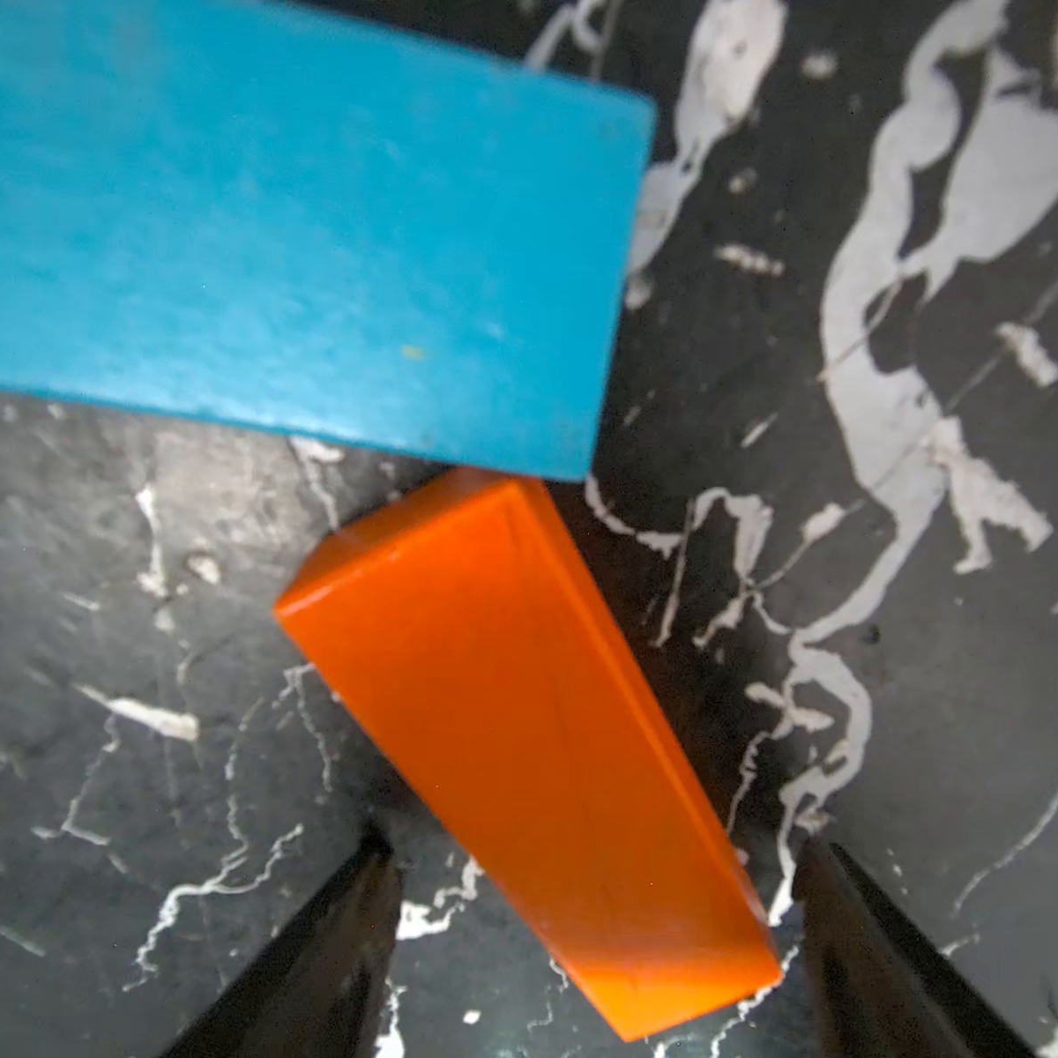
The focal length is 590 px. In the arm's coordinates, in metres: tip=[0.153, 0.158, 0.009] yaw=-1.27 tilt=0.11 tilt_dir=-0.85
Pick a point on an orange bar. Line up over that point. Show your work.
Orange bar: pixel (444, 614)
Spot straight below the gripper: (607, 873)
Error right in the picture ≈ -0.019 m
Error up in the picture ≈ 0.053 m
Picture right, in the arm's axes = (cos(yaw), sin(yaw)) = (cos(-1.27), sin(-1.27)) = (0.296, -0.955)
Picture up, in the arm's axes = (-sin(yaw), cos(yaw)) = (0.955, 0.296)
Move = error right × picture right + error up × picture up = -0.019 × (0.296, -0.955) + 0.053 × (0.955, 0.296) = (0.045, 0.034) m
New position = tip + move = (0.153, 0.158) + (0.045, 0.034) = (0.198, 0.192) m
Distance to move = √(0.045² + 0.034²) = 0.056 m
Lined up before the move (within 0.02 m)? 0.056 ≥ 0.02, so no
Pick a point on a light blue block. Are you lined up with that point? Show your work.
Light blue block: pixel (257, 214)
Spot straight below the gripper: (607, 873)
Error right in the picture ≈ -0.030 m
Error up in the picture ≈ 0.087 m
Picture right, in the arm's axes = (cos(yaw), sin(yaw)) = (cos(-1.27), sin(-1.27)) = (0.296, -0.955)
Picture up, in the arm's axes = (-sin(yaw), cos(yaw)) = (0.955, 0.296)
Move = error right × picture right + error up × picture up = -0.030 × (0.296, -0.955) + 0.087 × (0.955, 0.296) = (0.074, 0.054) m
New position = tip + move = (0.153, 0.158) + (0.074, 0.054) = (0.227, 0.212) m
Distance to move = √(0.074² + 0.054²) = 0.092 m
Lined up (within 0.02 m)? 0.092 ≥ 0.02, so no
